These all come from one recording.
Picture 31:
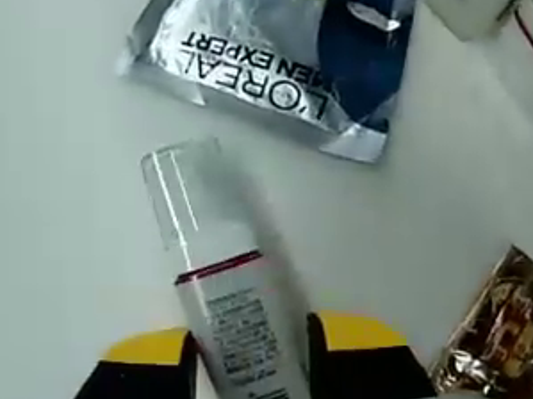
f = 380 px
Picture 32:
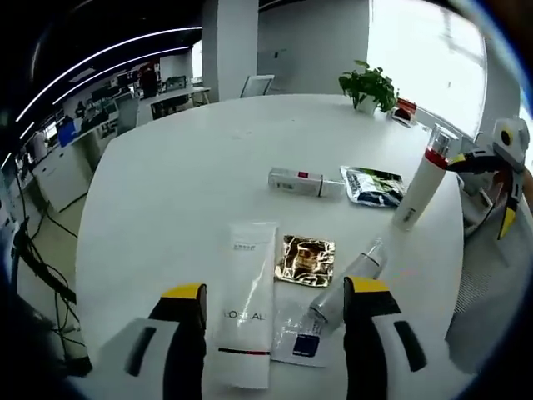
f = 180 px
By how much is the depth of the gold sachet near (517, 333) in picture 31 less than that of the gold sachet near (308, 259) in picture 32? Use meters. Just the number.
0.064
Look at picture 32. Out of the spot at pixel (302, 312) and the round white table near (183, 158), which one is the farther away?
round white table near (183, 158)
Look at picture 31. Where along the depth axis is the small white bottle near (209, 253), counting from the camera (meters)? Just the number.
0.108
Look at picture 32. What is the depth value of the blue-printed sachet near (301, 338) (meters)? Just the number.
0.123
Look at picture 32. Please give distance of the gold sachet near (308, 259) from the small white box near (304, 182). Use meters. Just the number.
0.117
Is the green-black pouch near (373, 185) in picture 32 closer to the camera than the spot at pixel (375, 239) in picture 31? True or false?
false
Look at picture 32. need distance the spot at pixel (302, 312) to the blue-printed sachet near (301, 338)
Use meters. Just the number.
0.027
